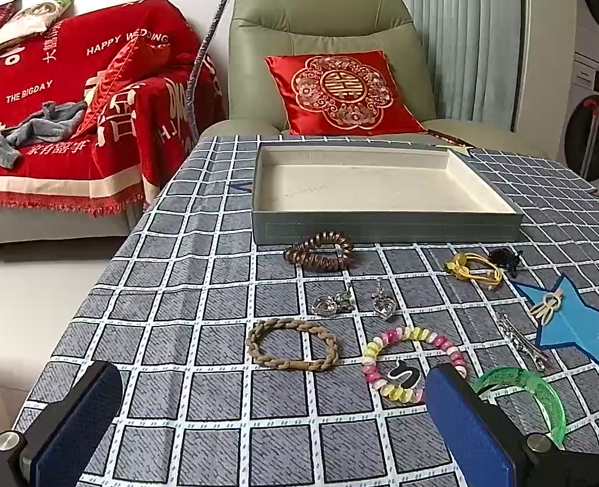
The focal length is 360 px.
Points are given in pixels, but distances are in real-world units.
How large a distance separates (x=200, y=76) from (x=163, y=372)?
1.43 m

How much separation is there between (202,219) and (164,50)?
47.28 inches

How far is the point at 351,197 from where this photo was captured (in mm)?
420

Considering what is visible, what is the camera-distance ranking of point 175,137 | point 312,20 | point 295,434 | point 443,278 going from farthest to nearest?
point 312,20 → point 175,137 → point 443,278 → point 295,434

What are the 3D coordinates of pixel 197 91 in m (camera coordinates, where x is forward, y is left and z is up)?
(1.331, 0.400, 0.618)

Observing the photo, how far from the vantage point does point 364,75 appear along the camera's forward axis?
3.468ft

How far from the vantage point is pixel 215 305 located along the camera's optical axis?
27.3 cm

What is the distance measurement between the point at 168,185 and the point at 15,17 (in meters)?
1.79

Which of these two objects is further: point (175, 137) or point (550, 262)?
point (175, 137)

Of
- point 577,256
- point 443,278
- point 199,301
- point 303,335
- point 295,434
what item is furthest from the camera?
point 577,256

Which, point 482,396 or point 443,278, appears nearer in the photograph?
point 482,396

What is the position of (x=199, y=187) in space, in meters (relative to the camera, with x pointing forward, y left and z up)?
(0.450, 0.127, 0.072)

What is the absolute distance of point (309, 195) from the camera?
42.0cm

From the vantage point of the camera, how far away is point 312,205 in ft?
1.31

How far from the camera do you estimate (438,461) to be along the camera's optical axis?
16.4 centimetres

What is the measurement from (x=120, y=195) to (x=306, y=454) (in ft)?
3.14

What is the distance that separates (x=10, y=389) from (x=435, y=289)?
1078 millimetres

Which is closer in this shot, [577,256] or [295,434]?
[295,434]

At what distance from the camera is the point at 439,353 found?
9.14 inches

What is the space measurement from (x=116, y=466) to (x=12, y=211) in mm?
1253

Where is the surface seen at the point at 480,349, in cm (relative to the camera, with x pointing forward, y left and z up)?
(23.3, -13.3, -7.5)

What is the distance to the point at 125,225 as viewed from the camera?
107.5 cm

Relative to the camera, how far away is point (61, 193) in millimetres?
948
